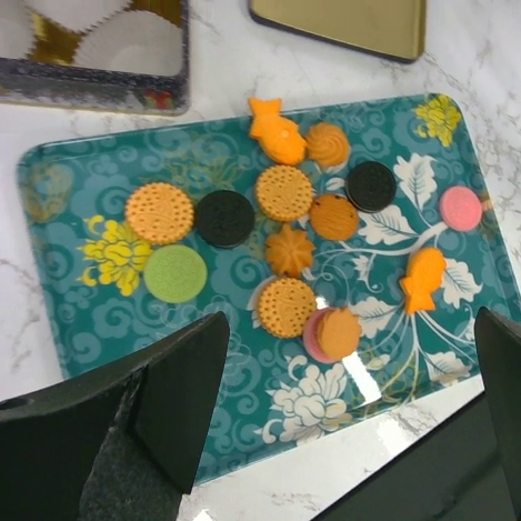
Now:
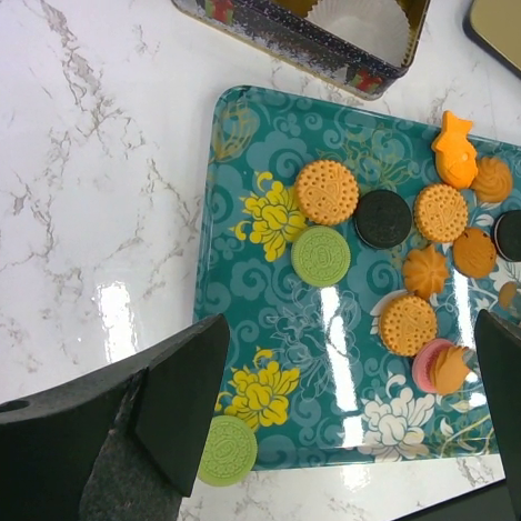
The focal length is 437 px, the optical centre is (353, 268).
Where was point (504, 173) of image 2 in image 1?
[334, 134]
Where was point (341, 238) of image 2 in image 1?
[189, 250]
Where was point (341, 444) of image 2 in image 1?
[262, 440]
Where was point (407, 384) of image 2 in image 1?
[309, 362]
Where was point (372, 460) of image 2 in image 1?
[294, 444]
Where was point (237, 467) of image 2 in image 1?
hidden
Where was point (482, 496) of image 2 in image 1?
[429, 440]
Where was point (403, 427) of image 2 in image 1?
[321, 403]
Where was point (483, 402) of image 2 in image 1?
[396, 353]
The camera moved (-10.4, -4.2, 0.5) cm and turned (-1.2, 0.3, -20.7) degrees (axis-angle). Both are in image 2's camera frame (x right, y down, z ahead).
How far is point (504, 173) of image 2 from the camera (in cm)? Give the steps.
Match in image 1: (334, 134)
Lens distortion: small
Without the rotation = (334, 134) rotated by (1.2, -0.3, 20.7) degrees = (382, 126)
Parallax in x = 382 - 504 = -122 px
Pixels from centre = 382 - 353 = 29 px
Depth = (focal length * move right - pixels from centre * move ahead) / parallax = (437 * (-10.4) - 29 * 0.5) / (-122) = (-4544.8 - 14.5) / (-122) = -4559.3 / (-122) = 37.4 cm
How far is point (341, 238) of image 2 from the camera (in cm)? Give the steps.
Match in image 1: (189, 250)
Lens distortion: small
Without the rotation = (189, 250) rotated by (1.2, -0.3, 20.7) degrees = (205, 183)
Parallax in x = 205 - 341 = -136 px
Pixels from centre = 205 - 353 = -148 px
Depth = (focal length * move right - pixels from centre * move ahead) / parallax = (437 * (-10.4) - (-148) * 0.5) / (-136) = (-4544.8 - (-74)) / (-136) = -4470.8 / (-136) = 32.9 cm
